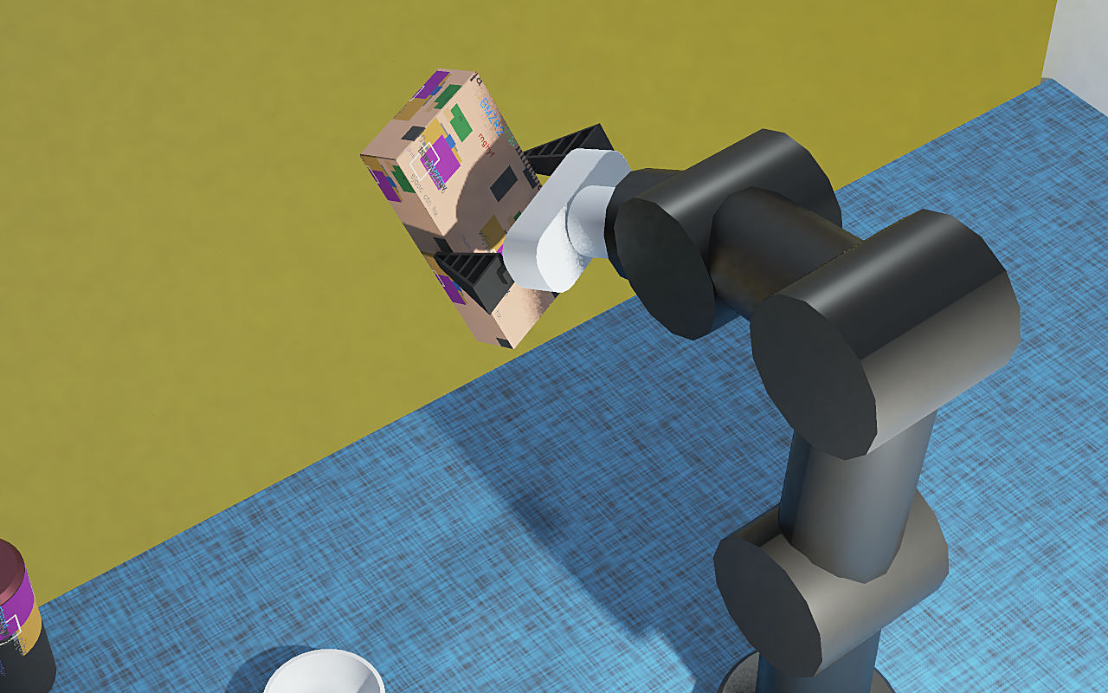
I need the actual distance from the box @ (460,190) to the spot at pixel (872,600), not the on-screen one. Use m.
0.40 m
For this image, determine the depth of the box @ (460,190). Use m.
1.37 m
Let me know the depth of the spot at pixel (1089,534). Use m.
1.50 m
